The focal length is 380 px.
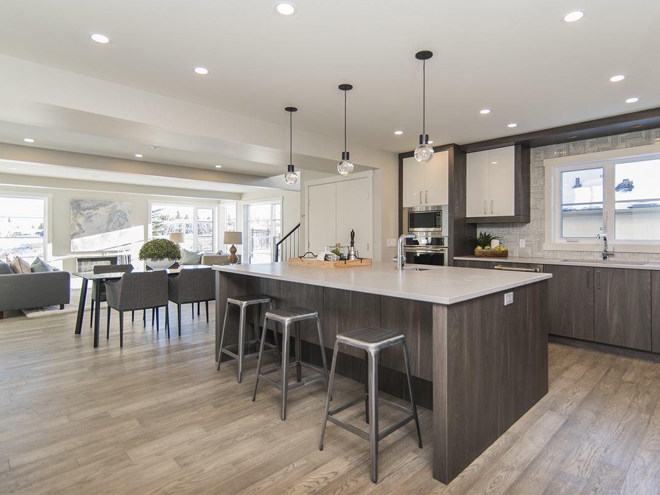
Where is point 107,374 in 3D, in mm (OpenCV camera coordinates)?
(-1857, 1063, 3246)

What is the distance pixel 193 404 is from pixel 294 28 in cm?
255

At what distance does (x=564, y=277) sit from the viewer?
3.93 m

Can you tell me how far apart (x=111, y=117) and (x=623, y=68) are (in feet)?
13.2

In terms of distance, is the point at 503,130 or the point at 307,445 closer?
the point at 307,445

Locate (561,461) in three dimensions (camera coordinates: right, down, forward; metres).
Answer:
(1.20, 1.11, 1.90)

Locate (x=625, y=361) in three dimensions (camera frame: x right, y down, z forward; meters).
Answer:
(2.81, 1.08, 3.46)

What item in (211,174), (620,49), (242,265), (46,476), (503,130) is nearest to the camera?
(46,476)

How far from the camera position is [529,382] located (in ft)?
8.08

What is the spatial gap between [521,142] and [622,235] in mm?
1552

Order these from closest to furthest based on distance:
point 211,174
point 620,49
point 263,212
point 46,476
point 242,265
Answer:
point 46,476 → point 620,49 → point 242,265 → point 211,174 → point 263,212

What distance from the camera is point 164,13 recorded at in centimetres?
219

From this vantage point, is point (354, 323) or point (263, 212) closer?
point (354, 323)

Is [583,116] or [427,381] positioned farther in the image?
[583,116]

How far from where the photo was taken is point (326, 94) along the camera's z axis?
3360mm

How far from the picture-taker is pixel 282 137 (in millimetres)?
4307

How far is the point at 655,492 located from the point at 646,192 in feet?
11.3

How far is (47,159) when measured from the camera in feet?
20.1

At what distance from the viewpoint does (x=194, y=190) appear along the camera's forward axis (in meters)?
10.5

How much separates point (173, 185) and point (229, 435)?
8.68 meters

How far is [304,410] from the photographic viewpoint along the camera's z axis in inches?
100

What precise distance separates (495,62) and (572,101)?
1.25 meters

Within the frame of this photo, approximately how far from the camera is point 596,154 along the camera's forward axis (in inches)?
166
